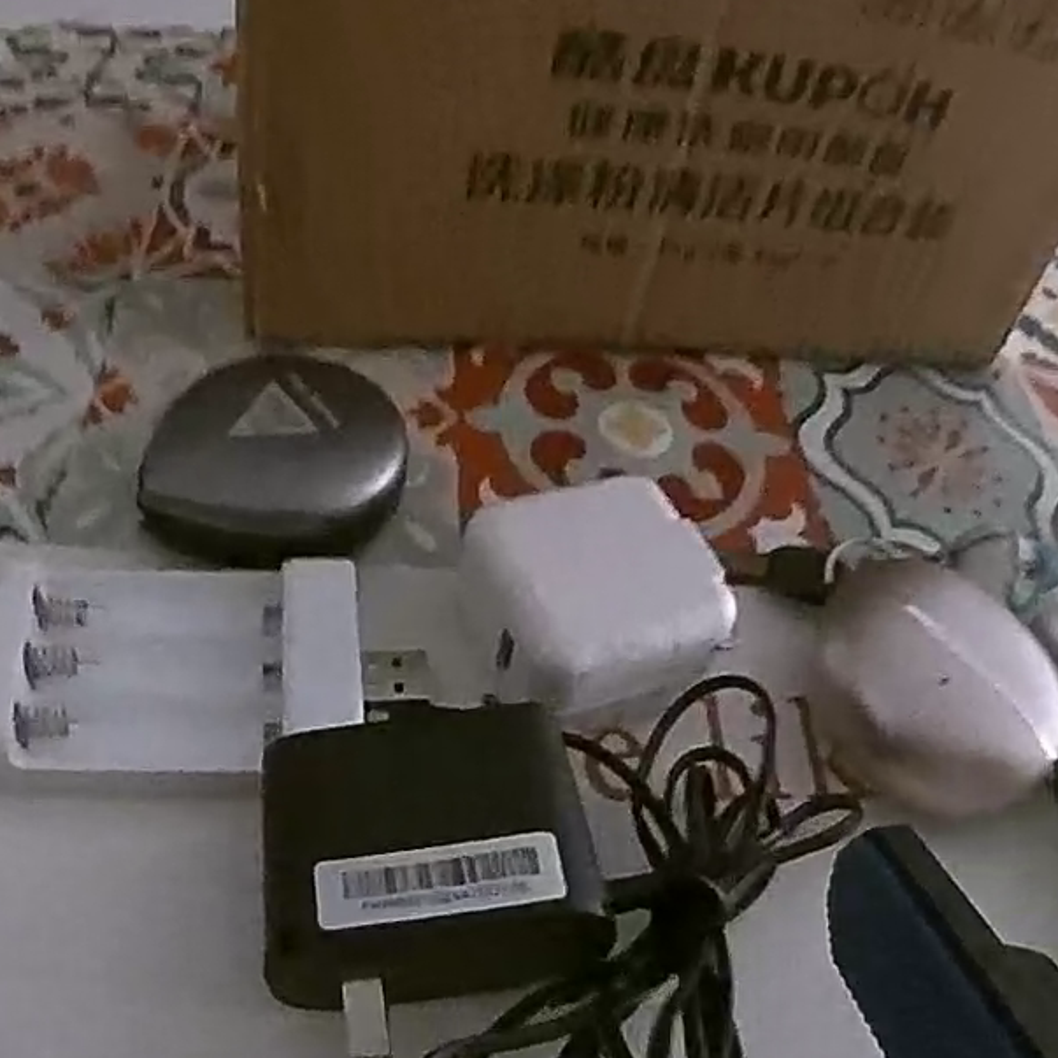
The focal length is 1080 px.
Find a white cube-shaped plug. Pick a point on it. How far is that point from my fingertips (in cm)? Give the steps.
Where the fingertips would meet: pixel (403, 816), depth ~ 13.1 cm
White cube-shaped plug: pixel (597, 597), depth ~ 20.0 cm
Ahead = object depth - fingertip depth = 20.0 - 13.1 = 6.9 cm
Right of the fingertips ~ 3.6 cm
Down from the fingertips ~ -2.3 cm
Total distance = sqrt(ahead**2 + right**2 + down**2) = sqrt(6.9**2 + 3.6**2 + (-2.3)**2) = 8.1 cm
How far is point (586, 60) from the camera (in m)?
0.217
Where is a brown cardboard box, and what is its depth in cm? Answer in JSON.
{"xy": [627, 42], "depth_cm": 21.3}
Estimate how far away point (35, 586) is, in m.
0.211
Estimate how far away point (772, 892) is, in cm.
19.2
